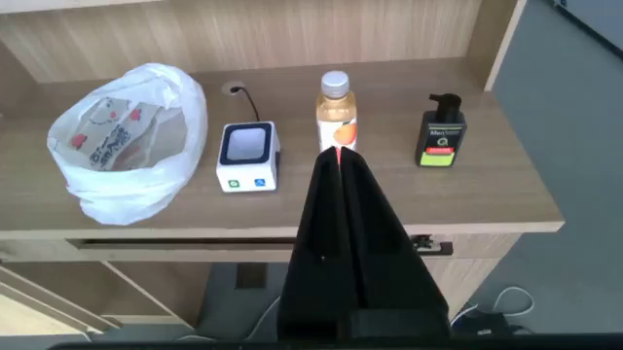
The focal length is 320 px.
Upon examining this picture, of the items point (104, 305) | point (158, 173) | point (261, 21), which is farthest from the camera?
point (104, 305)

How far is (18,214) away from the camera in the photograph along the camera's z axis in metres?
0.566

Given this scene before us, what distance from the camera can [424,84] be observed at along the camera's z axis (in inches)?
28.06

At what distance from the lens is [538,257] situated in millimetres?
1288

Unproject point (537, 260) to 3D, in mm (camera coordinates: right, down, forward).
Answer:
(935, 366, 1283)

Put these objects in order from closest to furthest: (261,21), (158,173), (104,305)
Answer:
(158,173), (261,21), (104,305)

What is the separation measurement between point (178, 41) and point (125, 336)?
1024mm

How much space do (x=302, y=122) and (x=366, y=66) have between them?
249 millimetres

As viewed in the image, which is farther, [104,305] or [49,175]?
[104,305]

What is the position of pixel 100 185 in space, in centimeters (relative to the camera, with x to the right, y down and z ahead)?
(-32.9, 2.2, 49.4)

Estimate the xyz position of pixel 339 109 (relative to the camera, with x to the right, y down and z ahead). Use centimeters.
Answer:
(4.2, -8.9, 45.4)

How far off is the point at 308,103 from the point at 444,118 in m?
0.315

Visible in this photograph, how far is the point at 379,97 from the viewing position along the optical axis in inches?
27.37

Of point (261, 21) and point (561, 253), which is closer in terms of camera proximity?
point (261, 21)

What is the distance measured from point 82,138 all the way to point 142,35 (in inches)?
12.63

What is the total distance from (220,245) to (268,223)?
0.143 m

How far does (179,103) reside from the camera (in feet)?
2.137

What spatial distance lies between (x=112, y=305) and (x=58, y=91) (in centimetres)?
71.9

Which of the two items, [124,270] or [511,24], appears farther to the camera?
[124,270]

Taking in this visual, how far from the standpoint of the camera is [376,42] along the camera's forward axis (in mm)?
759

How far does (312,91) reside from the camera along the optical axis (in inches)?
28.62

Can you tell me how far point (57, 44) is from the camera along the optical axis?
0.783m

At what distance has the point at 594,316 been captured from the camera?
1.147 meters
